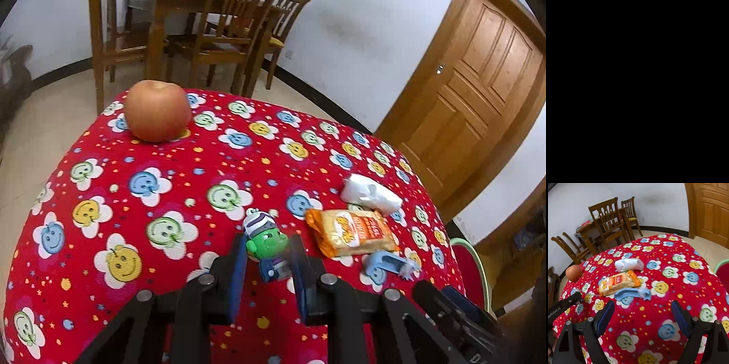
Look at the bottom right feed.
what depth is the pale blue plastic clip-shaped scrap at pixel [631, 292] at
(in millimetres)
169 mm.
Quick one: depth of the orange crinkly snack packet at pixel [619, 283] in millimetres?
175 mm.
please estimate depth for pixel [639, 283]
(in millimetres)
176 mm.
how far pixel [639, 283] from the crumpled white plastic bag at pixel [629, 265]
(in millimetres)
54 mm.
Estimate the distance from the camera to the crumpled white plastic bag at pixel [629, 265]. (in millimetres)
203 mm.
what's the real distance the pale blue plastic clip-shaped scrap at pixel [631, 292] to the orange crinkly snack packet at pixel [619, 283]
(in millimetres)
32 mm.
How far would I have to move to get from pixel [600, 220] to pixel [642, 276] in a straight line in millimetres?
1064 mm.
